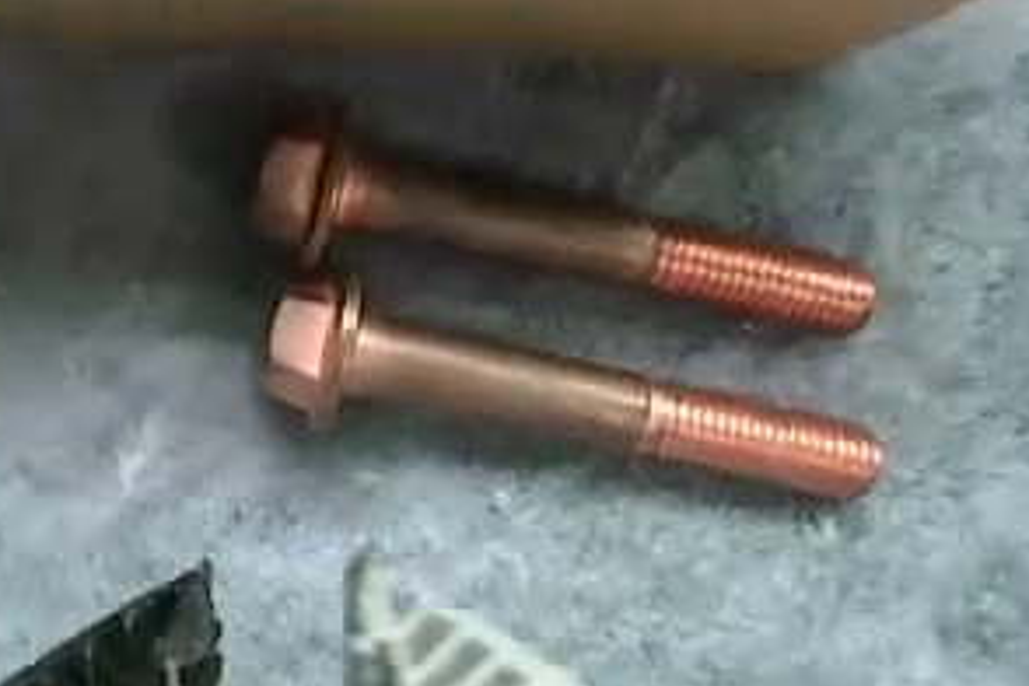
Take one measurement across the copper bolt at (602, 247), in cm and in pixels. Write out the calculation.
Real size ≈ 7.3 cm
Opposite edges: (261, 191), (876, 293)
Apparent size = sqrt((876 - 261)^2 + (293 - 191)^2) = 623 px
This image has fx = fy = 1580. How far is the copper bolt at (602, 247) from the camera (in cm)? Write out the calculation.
Depth = focal length * real size / apparent size = 1580 * 7.3 / 623 = 18.5 cm
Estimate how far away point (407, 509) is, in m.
0.19
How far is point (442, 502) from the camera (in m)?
0.19
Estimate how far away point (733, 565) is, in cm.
19.2
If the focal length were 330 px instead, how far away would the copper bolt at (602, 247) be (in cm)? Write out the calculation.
Depth = focal length * real size / apparent size = 330 * 7.3 / 623 = 3.9 cm
